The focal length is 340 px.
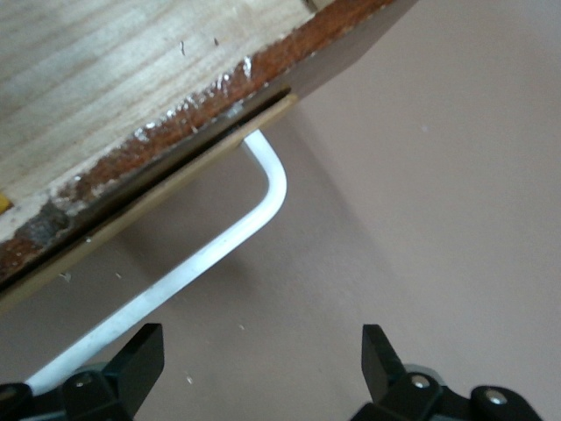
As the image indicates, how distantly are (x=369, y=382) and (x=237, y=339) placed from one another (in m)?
0.154

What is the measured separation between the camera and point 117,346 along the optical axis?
0.252 meters

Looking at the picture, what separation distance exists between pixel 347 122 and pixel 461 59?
13.5 centimetres

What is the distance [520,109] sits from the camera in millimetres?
332

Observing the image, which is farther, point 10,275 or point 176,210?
point 176,210

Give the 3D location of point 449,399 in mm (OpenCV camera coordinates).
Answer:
(51, 57, 103)

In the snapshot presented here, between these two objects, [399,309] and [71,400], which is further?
[399,309]

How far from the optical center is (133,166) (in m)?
0.099

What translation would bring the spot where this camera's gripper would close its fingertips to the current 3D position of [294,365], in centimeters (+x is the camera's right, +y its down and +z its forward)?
(1.9, 6.1, 11.3)

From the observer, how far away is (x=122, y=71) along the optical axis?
209 millimetres

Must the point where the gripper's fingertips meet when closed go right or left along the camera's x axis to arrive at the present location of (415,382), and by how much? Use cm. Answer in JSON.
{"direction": "right", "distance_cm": 5.1}

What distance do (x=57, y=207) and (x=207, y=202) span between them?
6.86 inches

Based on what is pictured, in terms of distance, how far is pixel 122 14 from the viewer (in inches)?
8.24

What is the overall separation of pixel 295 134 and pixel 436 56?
15.9 cm

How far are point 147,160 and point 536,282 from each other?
1.230 feet

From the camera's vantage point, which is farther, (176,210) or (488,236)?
(488,236)

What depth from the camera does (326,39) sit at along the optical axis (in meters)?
0.103

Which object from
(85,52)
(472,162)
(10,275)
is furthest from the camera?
(472,162)

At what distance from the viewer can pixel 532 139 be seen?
1.093 ft

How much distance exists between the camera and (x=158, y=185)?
0.138 metres

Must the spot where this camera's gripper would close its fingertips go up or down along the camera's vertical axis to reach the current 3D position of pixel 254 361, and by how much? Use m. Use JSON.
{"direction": "down", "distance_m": 0.056}

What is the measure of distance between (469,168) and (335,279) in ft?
0.546

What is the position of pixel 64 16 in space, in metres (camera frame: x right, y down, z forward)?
(-0.132, -0.119, 0.203)

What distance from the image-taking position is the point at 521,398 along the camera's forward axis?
0.095m

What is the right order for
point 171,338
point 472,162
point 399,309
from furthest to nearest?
point 472,162 > point 399,309 > point 171,338

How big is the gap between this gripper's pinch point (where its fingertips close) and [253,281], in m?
0.111

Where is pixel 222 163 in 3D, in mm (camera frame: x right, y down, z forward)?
(-49, -41, 274)
